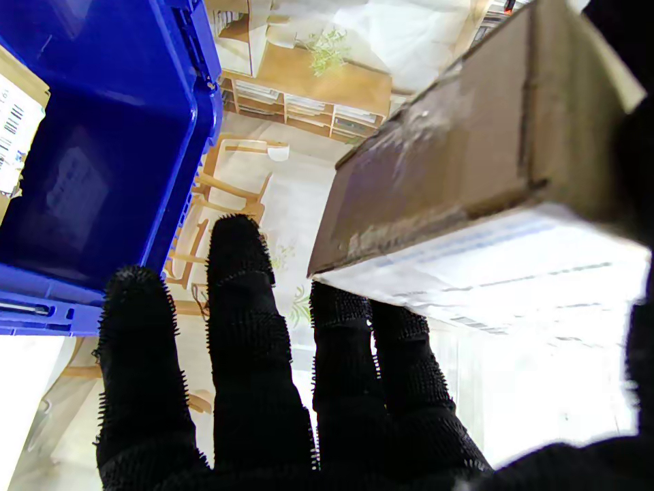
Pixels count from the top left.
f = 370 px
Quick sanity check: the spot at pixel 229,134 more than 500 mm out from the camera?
Yes

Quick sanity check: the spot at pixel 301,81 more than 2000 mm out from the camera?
No

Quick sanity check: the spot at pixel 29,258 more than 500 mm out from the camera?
No

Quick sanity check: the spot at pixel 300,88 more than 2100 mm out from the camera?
No

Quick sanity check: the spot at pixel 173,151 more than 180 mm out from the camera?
Yes

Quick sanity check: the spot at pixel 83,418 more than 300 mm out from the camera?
Yes

